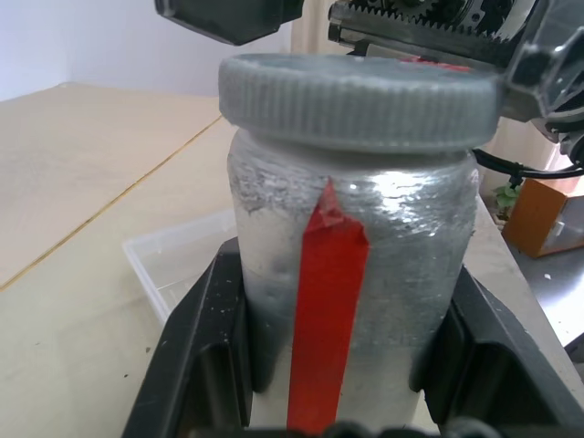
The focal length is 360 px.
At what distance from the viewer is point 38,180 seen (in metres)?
0.373

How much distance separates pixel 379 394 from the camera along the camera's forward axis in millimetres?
68

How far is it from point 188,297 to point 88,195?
33.2 cm

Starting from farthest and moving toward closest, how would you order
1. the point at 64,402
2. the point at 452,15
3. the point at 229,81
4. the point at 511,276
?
the point at 511,276 → the point at 64,402 → the point at 452,15 → the point at 229,81

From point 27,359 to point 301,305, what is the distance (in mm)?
202

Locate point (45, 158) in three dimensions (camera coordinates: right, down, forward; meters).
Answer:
(-0.291, -0.074, 0.420)

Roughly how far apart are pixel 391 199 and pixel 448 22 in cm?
6.7

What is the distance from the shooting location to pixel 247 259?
0.064 meters

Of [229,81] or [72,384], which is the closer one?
[229,81]

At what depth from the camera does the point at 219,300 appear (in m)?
0.066

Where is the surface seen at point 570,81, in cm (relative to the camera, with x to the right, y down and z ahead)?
(5.2, -2.6, 6.6)

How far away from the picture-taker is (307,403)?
0.220ft

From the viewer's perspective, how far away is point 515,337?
0.061m

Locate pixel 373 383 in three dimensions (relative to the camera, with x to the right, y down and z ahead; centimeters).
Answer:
(1.5, 3.0, 6.6)

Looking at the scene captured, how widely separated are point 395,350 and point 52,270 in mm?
265

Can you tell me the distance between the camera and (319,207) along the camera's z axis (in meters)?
0.055

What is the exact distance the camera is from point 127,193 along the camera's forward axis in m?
0.352

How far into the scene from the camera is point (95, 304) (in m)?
0.223

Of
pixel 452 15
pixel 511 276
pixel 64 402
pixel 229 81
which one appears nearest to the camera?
pixel 229 81

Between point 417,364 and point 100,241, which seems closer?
point 417,364
